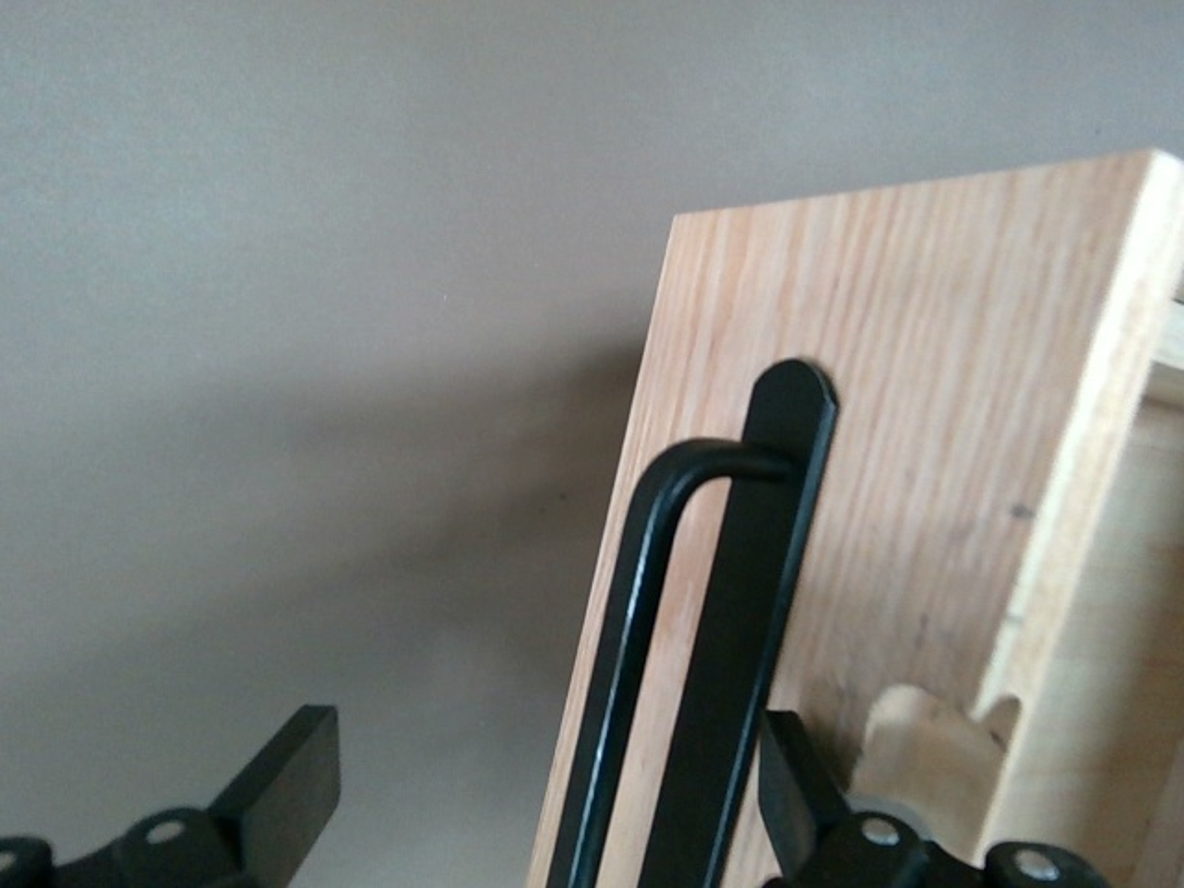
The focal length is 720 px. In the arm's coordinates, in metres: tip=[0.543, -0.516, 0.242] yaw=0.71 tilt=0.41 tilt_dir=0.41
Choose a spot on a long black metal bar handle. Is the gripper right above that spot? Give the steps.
Long black metal bar handle: at (696, 650)
Where the gripper would land: (543, 683)
Offset right in the image ≈ 0.039 m
Offset up in the image ≈ -0.001 m
Image right, in the arm's axes = (cos(yaw), sin(yaw)) = (cos(0.71), sin(0.71)) = (0.758, 0.652)
Image up, in the arm's axes = (-sin(yaw), cos(yaw)) = (-0.652, 0.758)
Move = offset right × image right + offset up × image up = 0.039 × (0.758, 0.652) + (-0.001) × (-0.652, 0.758) = (0.030, 0.025) m
Goal = tip + move = (0.543, -0.516) + (0.030, 0.025) = (0.573, -0.491) m
Length of the move = √(0.030² + 0.025²) = 0.039 m
Lined up (within 0.02 m)? 0.039 ≥ 0.02, so no
